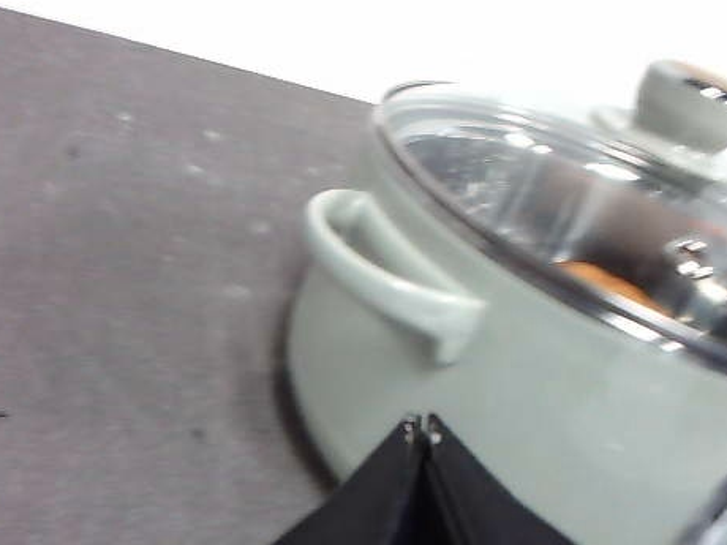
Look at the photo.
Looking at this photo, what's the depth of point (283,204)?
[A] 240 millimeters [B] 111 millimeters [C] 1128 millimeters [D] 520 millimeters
[D] 520 millimeters
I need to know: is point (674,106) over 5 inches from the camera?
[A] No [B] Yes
[B] Yes
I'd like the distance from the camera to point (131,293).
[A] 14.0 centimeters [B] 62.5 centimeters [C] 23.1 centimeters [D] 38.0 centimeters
[D] 38.0 centimeters
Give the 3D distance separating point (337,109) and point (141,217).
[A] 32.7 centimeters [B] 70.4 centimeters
[A] 32.7 centimeters
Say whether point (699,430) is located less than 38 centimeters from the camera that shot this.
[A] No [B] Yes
[B] Yes
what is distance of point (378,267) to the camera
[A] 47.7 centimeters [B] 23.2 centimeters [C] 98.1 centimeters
[B] 23.2 centimeters
